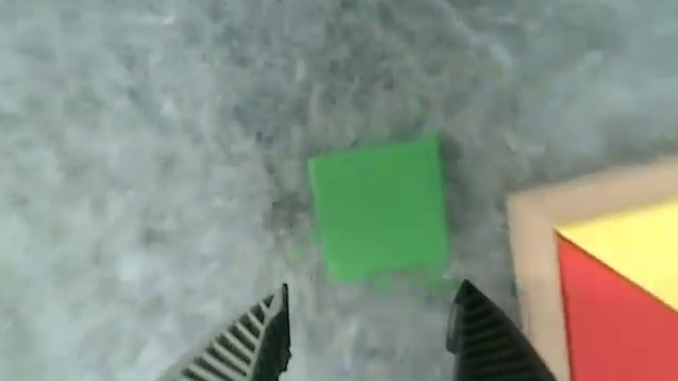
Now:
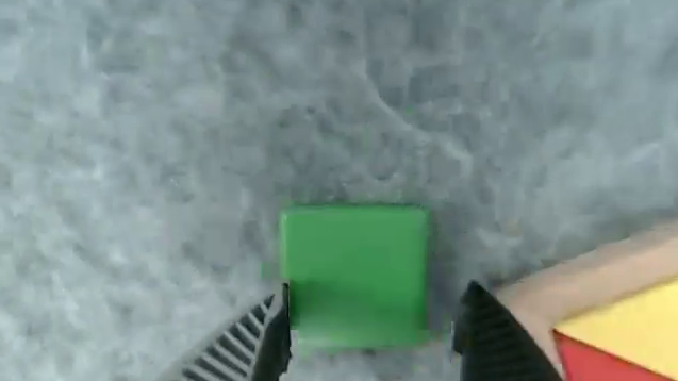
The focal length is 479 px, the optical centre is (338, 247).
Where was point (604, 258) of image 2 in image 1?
[612, 176]
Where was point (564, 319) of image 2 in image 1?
[569, 226]
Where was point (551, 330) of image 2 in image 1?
[555, 232]
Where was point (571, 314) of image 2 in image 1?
[575, 222]
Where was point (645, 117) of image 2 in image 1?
[669, 52]
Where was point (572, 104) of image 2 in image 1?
[609, 27]
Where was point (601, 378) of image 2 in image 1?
[591, 286]
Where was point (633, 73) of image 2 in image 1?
[666, 9]
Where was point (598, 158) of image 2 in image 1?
[623, 83]
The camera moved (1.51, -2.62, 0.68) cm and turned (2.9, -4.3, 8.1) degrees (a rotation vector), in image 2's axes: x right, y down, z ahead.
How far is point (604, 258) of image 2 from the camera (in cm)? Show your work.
Match in image 1: (612, 176)
Lens distortion: small
Corrected for the turn = (612, 176) rotated by (-2.9, 4.3, -8.1) degrees = (647, 156)
Parallax in y = 156 - 258 = -102 px
Pixels from centre = 156 - 247 = -91 px
Depth = (focal length * move down - pixels from centre * move ahead) / parallax = (479 * (-2.62) - (-91) * 0.68) / (-102) = (-1254.98 - (-61.88)) / (-102) = -1193.1 / (-102) = 11.7 cm
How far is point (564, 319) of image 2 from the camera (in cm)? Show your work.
Match in image 1: (569, 226)
Lens distortion: small
Corrected for the turn = (569, 226) rotated by (-2.9, 4.3, -8.1) degrees = (610, 214)
Parallax in y = 214 - 319 = -105 px
Pixels from centre = 214 - 247 = -33 px
Depth = (focal length * move down - pixels from centre * move ahead) / parallax = (479 * (-2.62) - (-33) * 0.68) / (-105) = (-1254.98 - (-22.44)) / (-105) = -1232.54 / (-105) = 11.7 cm
